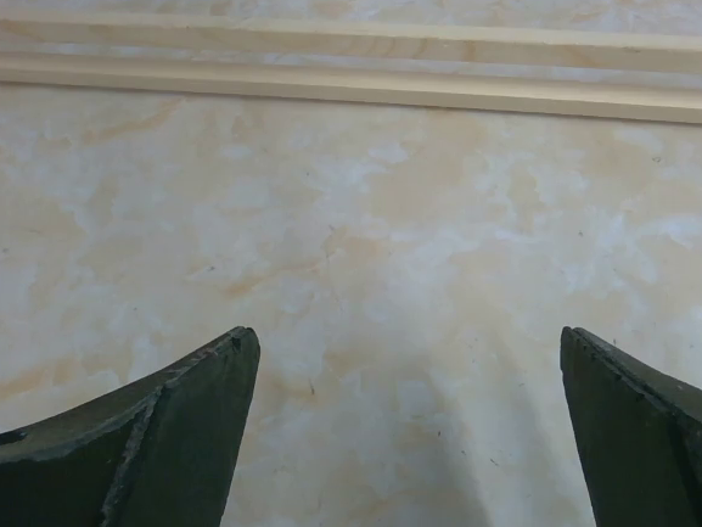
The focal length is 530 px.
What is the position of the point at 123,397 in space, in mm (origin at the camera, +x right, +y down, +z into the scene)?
(-41, 25, 100)

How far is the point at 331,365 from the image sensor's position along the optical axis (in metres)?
0.214

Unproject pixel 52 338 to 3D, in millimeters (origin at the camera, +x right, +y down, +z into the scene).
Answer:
(-128, 33, 239)

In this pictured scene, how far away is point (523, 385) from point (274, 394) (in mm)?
98

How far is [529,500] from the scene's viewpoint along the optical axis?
0.176 metres

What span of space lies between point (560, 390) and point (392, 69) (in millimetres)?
176

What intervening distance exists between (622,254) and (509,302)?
57mm

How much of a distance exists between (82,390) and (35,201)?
0.115 meters

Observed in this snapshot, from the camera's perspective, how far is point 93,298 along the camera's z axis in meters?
0.248

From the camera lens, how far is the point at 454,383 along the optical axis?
20.3 centimetres

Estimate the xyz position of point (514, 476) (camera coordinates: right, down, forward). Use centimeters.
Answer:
(5.8, 7.6, 18.1)

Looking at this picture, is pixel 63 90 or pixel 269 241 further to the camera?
pixel 63 90

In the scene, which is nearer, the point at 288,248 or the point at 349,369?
the point at 349,369

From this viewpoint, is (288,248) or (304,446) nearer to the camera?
(304,446)

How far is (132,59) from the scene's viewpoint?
0.326 meters

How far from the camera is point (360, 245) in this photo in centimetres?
24.4

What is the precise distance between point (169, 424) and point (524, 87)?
0.780ft

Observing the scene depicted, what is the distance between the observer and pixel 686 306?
0.205 metres

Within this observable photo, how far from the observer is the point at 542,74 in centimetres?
26.3

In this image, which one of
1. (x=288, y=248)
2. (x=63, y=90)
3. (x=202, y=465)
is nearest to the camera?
(x=202, y=465)

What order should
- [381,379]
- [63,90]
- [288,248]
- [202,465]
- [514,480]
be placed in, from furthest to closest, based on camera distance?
[63,90] → [288,248] → [381,379] → [514,480] → [202,465]

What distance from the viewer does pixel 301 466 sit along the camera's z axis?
19.5 cm

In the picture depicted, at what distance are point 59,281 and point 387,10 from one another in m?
0.248
